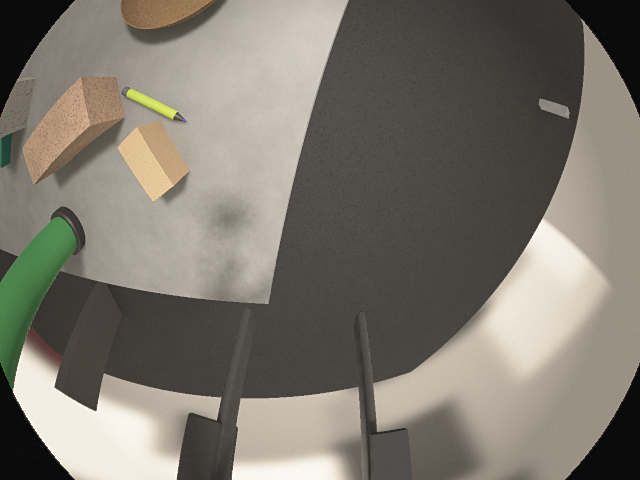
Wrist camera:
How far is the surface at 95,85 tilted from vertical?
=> Roughly 0 deg.
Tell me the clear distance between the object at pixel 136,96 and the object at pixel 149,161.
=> Roughly 10 mm.
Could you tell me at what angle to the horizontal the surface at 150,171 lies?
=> Roughly 0 deg.
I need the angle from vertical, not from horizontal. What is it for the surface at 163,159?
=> Roughly 1 deg.
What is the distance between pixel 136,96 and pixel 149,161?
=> Roughly 94 mm.
